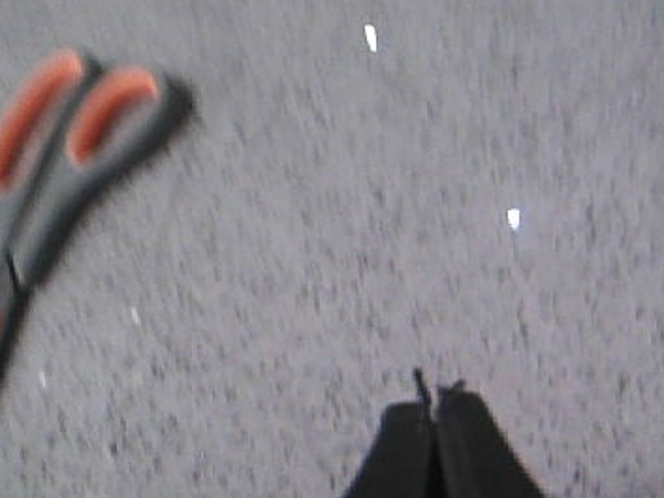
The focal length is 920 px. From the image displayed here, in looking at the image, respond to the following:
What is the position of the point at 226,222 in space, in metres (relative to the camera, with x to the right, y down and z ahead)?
(-0.034, -0.009, 0.308)

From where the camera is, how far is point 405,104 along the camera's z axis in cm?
30.5

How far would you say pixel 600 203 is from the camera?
0.252 metres

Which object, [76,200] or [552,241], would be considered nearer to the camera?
[552,241]

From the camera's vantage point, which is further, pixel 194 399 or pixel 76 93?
pixel 76 93

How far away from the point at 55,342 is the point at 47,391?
17mm

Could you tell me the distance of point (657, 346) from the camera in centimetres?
22.2

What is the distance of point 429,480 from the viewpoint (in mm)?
93

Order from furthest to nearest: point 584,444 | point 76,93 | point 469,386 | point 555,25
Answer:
1. point 76,93
2. point 555,25
3. point 469,386
4. point 584,444

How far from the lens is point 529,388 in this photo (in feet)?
0.758

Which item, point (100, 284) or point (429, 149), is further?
point (100, 284)

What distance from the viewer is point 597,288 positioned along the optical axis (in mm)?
238

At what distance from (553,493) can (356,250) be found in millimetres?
97

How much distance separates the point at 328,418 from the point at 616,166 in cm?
10.7

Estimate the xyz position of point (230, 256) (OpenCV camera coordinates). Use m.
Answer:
(-0.032, 0.002, 0.299)

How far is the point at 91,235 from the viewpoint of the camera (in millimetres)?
331

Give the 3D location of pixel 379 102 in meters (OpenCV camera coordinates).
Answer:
(0.016, -0.050, 0.311)

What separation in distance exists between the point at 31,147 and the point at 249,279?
12.9cm

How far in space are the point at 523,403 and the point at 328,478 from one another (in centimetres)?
5.4

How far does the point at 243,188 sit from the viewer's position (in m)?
0.314

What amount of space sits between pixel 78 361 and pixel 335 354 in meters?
0.088

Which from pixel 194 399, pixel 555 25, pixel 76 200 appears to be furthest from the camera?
pixel 76 200

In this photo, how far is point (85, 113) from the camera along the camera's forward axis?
0.353 m
